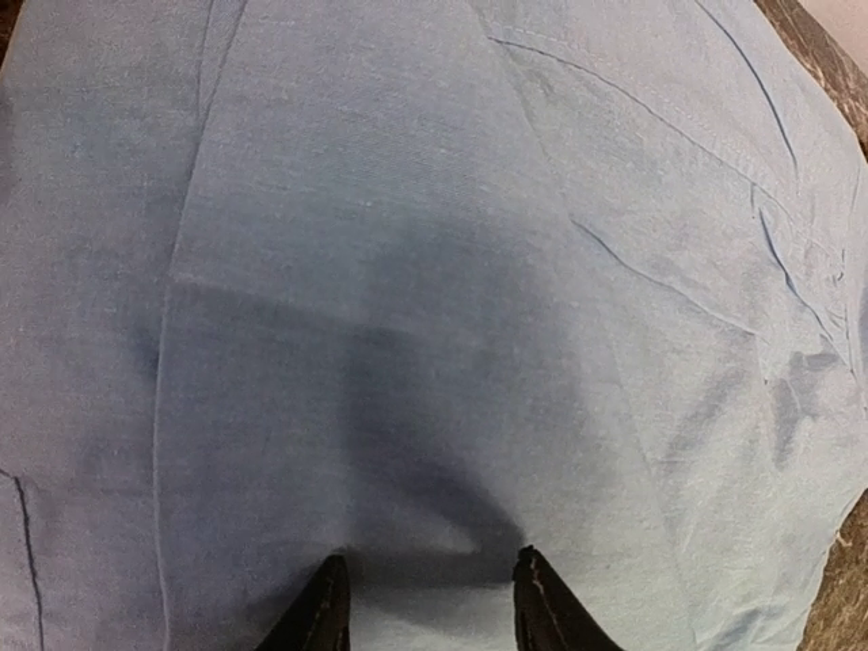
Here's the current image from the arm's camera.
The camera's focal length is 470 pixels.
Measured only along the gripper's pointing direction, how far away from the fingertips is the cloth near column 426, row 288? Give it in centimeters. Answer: Approximately 2.5 centimeters
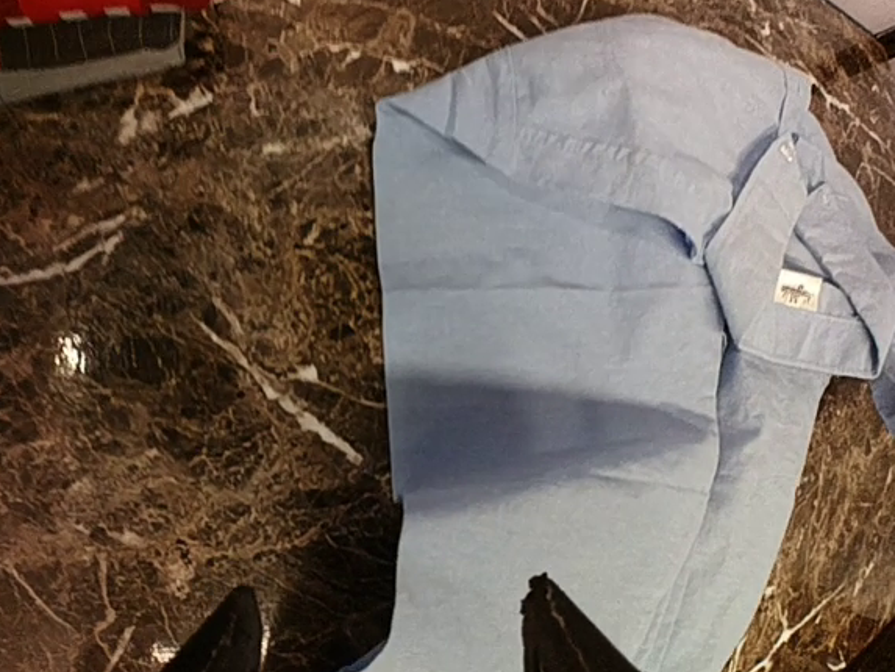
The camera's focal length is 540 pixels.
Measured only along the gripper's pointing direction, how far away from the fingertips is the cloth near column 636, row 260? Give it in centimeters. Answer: Approximately 17.0 centimeters
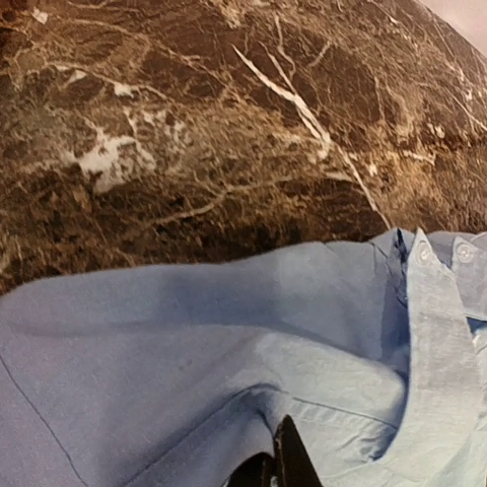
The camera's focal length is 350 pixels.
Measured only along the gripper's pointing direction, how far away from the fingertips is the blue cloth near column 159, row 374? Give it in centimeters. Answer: Approximately 3.4 centimeters
